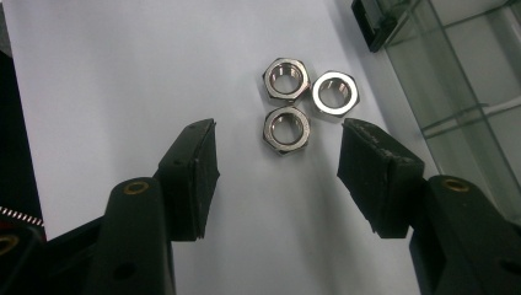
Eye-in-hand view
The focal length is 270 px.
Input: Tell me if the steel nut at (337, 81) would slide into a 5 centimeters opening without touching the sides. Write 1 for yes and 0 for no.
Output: 1
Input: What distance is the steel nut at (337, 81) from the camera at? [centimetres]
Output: 12.5 centimeters.
